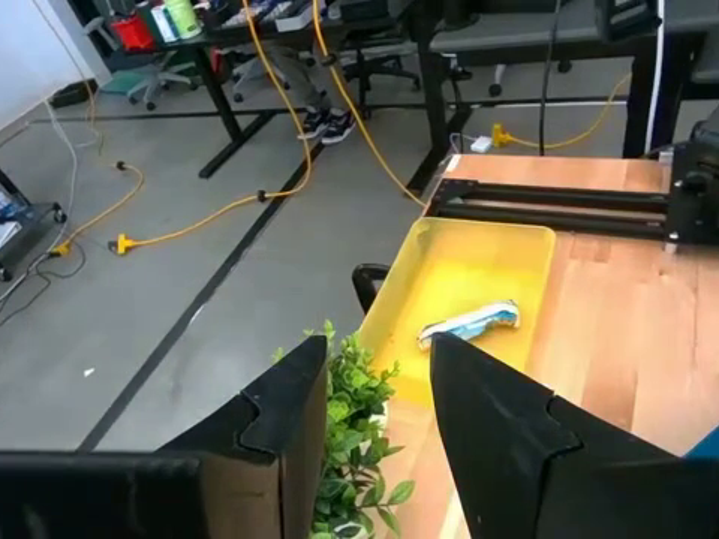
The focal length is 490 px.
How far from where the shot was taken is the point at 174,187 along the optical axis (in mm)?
2859

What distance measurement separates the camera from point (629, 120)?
93.5 cm

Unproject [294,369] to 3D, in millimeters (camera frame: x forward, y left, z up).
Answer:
(84, 11, -17)

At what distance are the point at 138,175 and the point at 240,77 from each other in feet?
3.637

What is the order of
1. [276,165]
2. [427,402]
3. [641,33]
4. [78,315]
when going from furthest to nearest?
[276,165]
[78,315]
[641,33]
[427,402]

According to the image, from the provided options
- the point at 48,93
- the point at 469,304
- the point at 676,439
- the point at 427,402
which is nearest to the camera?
the point at 676,439

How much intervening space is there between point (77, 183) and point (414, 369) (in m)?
3.410

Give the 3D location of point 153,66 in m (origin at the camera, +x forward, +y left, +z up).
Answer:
(4.094, 1.788, 1.759)

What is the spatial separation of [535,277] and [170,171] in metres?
2.849

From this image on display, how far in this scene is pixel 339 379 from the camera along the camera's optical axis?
0.448m

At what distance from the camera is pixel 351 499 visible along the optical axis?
1.366 ft

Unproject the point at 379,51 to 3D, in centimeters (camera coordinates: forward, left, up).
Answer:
(300.9, -12.0, 134.5)

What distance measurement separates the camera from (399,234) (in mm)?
2067

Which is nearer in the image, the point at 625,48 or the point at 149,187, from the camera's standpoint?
the point at 625,48

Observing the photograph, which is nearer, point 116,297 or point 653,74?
point 653,74

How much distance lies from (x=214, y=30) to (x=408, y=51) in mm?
1193

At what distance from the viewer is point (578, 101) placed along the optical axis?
2.345 meters

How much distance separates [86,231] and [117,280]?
2.115ft

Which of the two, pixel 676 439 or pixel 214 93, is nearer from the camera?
pixel 676 439

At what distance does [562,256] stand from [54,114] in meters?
4.979

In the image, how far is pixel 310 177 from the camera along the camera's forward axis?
8.422ft

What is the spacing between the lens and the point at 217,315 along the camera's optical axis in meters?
1.994

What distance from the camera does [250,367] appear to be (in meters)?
1.764
